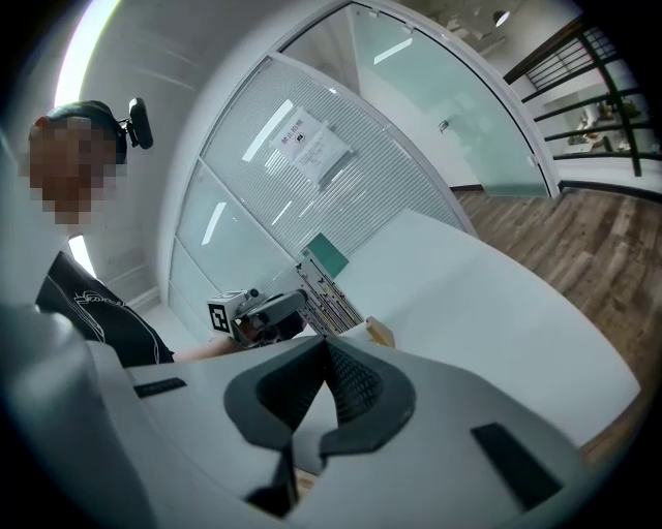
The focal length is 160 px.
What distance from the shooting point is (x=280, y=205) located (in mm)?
1089

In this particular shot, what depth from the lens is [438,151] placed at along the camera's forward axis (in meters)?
1.51

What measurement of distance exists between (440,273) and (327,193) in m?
0.88

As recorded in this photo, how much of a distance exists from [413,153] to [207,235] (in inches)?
75.19

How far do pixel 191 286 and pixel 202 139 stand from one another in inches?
74.03

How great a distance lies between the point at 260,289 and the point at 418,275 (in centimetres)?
144.9

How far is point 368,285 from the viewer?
1.620 ft

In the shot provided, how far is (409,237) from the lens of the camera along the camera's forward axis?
1.711 ft

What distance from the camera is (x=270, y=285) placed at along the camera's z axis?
4.583 ft

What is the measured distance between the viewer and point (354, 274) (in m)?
0.70

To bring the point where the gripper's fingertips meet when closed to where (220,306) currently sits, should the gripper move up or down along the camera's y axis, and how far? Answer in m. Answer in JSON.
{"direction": "down", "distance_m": 0.025}

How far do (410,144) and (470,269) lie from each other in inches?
35.62

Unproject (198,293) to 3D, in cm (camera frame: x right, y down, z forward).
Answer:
(-185.6, 46.9, 182.0)

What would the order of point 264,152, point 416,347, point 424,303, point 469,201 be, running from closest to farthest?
1. point 416,347
2. point 424,303
3. point 264,152
4. point 469,201

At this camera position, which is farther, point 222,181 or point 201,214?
point 201,214

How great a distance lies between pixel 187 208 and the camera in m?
1.33

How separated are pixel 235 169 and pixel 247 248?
68.0 centimetres

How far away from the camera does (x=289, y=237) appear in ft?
3.83

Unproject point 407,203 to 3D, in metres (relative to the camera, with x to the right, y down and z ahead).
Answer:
(0.487, -0.363, 0.887)

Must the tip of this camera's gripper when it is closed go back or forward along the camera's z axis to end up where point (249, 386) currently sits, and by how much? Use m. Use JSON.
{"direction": "back", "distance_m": 0.050}

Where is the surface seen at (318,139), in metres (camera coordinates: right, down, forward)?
(-0.069, -0.770, 0.850)

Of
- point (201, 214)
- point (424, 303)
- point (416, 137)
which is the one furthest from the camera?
point (416, 137)

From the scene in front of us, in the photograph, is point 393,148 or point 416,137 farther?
point 416,137

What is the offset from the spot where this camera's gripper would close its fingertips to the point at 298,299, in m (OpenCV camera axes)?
(-0.040, 0.006, 0.129)

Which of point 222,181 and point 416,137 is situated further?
point 416,137

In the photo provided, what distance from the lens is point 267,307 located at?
23.2 centimetres

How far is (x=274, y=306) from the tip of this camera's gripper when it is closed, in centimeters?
14.8
